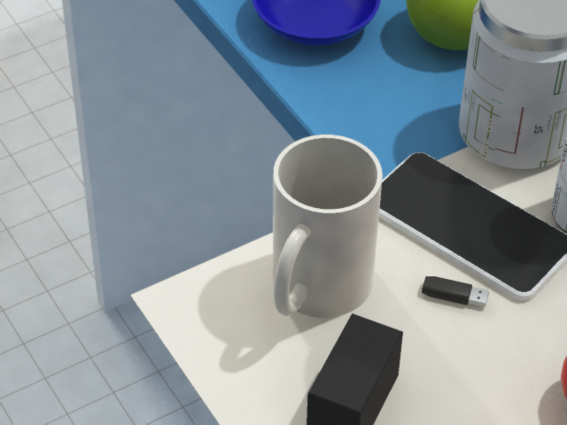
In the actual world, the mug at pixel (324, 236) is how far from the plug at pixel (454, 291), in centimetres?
Approximately 11.7 cm.
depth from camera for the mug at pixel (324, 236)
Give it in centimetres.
Approximately 99.0 cm.
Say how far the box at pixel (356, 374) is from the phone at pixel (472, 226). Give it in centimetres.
Approximately 18.7 cm.
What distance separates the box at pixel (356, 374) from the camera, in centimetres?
Approximately 96.0 cm.
